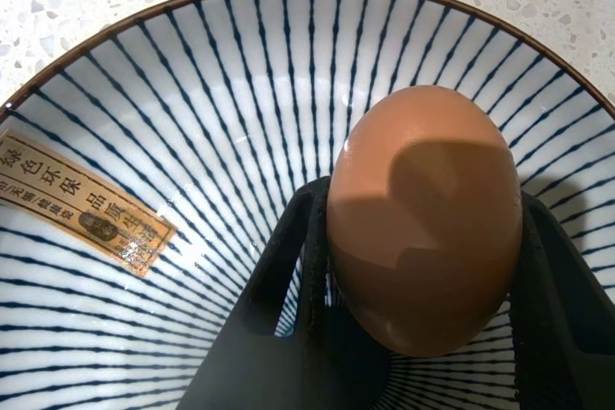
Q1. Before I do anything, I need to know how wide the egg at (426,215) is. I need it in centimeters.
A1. 4.0 cm wide.

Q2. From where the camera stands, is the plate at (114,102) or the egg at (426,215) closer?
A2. Should be the egg.

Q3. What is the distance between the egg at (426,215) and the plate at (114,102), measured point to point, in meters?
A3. Around 0.075 m, point to point.

